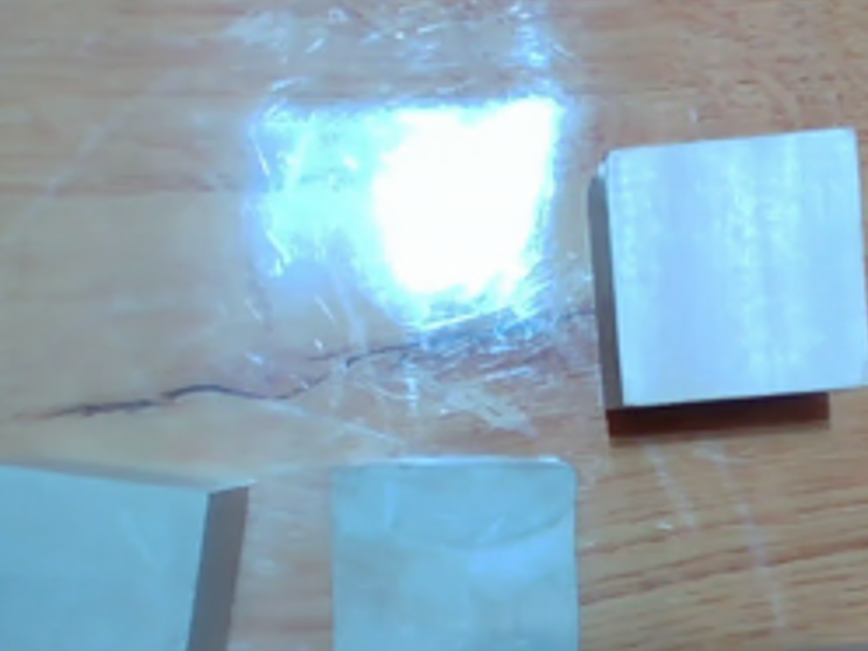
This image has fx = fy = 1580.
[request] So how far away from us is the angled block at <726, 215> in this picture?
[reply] Approximately 37 centimeters.
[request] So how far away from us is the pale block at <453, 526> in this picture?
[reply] Approximately 37 centimeters.
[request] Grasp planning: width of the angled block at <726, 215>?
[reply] Best guess: 6 centimeters.
